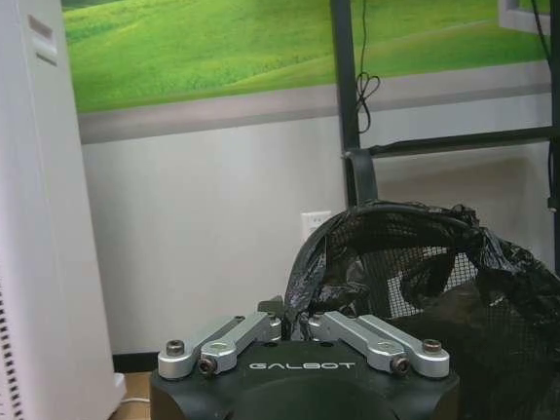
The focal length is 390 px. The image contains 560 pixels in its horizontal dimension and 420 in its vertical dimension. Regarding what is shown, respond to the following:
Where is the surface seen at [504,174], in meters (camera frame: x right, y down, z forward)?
(0.610, -0.095, 1.056)

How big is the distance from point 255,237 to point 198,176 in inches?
9.24

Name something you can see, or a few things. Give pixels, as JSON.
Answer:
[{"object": "trash bin", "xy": [425, 274]}]

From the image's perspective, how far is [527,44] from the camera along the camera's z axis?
1024mm

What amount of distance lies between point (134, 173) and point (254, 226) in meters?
0.37

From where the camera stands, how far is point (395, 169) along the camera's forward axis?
1.06 meters

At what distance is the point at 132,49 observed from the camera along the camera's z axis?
1.05 m

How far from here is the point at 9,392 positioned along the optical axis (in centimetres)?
58.1

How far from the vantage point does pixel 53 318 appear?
2.163 feet

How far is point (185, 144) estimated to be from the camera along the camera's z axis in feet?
3.51

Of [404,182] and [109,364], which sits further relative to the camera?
[404,182]

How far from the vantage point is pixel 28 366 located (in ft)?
1.95

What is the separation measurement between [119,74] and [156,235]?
0.46 metres

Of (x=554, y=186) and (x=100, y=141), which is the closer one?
(x=554, y=186)

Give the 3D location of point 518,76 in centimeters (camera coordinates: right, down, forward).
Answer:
(63.0, -35.2, 103.2)

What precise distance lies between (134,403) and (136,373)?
0.517 ft

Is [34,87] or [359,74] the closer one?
[34,87]

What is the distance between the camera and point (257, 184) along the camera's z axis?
1.08 m
